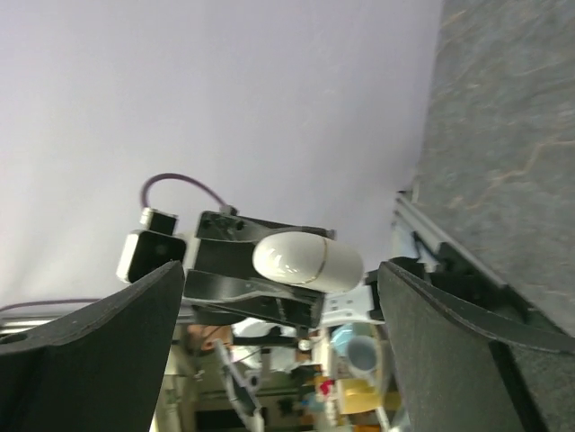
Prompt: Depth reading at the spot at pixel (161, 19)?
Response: About 602 mm

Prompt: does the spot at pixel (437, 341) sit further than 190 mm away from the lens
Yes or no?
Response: No

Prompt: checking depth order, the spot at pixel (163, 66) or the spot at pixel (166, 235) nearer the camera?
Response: The spot at pixel (166, 235)

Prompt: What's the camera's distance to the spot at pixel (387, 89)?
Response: About 683 mm

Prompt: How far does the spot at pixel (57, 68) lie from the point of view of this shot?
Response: About 611 mm

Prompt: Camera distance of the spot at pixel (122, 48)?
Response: About 611 mm

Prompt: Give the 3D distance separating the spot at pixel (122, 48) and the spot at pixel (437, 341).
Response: About 696 mm

